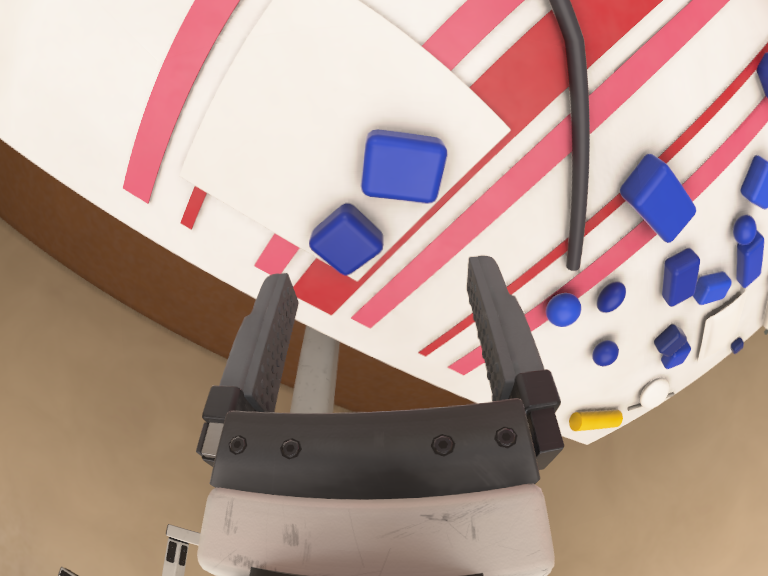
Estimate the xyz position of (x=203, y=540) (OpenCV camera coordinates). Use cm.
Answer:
(-3.6, 5.0, 4.7)

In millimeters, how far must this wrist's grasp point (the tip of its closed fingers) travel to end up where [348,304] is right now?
233

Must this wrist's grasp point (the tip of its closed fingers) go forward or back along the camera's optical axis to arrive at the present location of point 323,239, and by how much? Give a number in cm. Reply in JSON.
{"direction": "forward", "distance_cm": 13.9}

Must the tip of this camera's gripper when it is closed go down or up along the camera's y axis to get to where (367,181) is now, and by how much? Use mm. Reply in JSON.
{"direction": "up", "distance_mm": 75}

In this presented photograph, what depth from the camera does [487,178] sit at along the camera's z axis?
0.862 feet

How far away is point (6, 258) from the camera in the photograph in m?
0.939

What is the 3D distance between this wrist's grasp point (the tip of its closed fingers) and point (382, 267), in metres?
0.197

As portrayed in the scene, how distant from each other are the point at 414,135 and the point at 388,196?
0.164ft

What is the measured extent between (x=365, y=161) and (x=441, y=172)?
0.182ft

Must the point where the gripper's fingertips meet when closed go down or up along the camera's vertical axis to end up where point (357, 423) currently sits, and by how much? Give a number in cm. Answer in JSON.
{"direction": "down", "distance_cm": 3.2}

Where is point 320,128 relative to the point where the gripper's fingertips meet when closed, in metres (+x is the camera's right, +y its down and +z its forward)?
(-0.046, -0.117, 0.099)

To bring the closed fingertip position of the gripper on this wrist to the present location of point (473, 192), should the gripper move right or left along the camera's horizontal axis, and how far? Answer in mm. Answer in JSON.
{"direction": "right", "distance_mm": 78}

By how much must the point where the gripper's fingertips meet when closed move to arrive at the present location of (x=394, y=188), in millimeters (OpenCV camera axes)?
(10, -70, 109)

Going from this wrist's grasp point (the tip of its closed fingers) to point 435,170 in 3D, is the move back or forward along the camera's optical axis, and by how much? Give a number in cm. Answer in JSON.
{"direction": "forward", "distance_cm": 9.9}

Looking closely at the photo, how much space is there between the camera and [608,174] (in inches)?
9.90

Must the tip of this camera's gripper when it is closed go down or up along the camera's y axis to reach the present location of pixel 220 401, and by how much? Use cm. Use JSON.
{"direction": "down", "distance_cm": 3.4}

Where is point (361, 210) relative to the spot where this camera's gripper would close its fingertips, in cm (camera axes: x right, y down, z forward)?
(-1.7, -6.2, 14.7)

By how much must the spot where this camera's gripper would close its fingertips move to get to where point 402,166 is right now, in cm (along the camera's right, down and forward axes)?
(1.5, -8.3, 9.7)

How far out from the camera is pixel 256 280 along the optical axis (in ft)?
1.103

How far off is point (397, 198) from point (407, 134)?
4.9 cm
